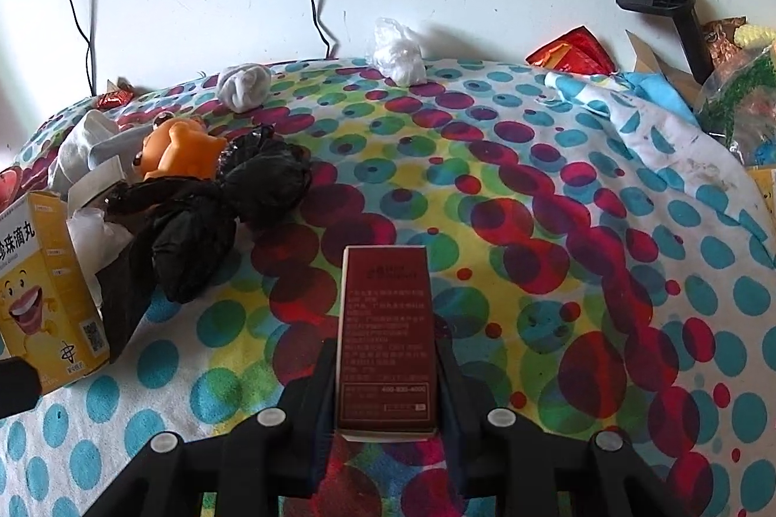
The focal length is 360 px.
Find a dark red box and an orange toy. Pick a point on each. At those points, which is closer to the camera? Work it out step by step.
Dark red box: pixel (386, 381), depth ≈ 9.5 cm
Orange toy: pixel (177, 147), depth ≈ 16.7 cm
Depths: 9.5 < 16.7
Closer: dark red box
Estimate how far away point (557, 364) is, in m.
0.121
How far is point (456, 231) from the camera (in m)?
0.171
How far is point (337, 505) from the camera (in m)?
0.097
